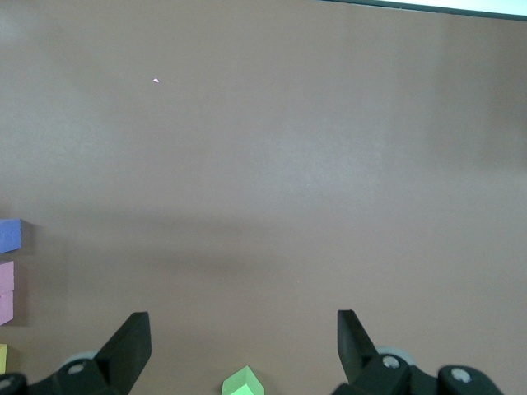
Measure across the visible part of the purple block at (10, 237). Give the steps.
Actual size ≈ 6.1 cm
Opposite edges: (10, 219), (10, 250)
Apparent size = 250 − 219 = 31 px
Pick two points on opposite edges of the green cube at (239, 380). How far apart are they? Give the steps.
Actual size ≈ 6.7 cm
Opposite edges: (225, 380), (258, 380)
Apparent size = 258 − 225 = 33 px
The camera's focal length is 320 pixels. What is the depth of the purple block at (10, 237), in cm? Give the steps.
Distance = focal length × actual size / apparent size = 320 × 6.1 / 31 = 63.0 cm
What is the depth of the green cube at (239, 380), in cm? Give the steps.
Distance = focal length × actual size / apparent size = 320 × 6.7 / 33 = 65.0 cm
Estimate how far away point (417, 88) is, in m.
0.605
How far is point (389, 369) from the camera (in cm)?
10.0
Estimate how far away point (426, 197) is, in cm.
61.6
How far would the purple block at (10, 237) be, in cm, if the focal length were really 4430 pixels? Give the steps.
Distance = focal length × actual size / apparent size = 4430 × 6.1 / 31 = 871.7 cm
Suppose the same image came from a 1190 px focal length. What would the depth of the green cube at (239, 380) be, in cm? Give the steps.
Distance = focal length × actual size / apparent size = 1190 × 6.7 / 33 = 241.6 cm
